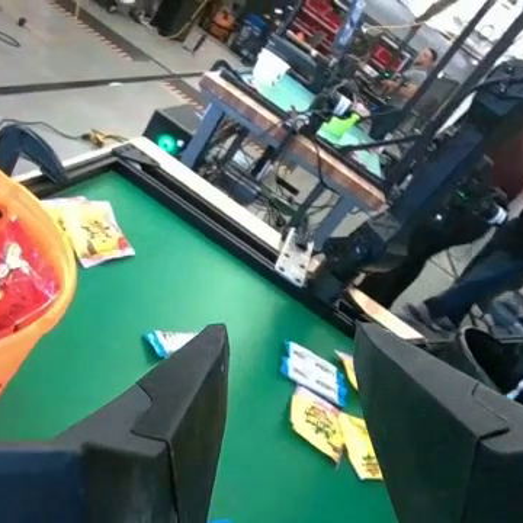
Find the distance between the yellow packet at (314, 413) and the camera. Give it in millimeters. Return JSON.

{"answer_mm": 512}

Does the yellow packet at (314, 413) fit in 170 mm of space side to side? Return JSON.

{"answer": true}

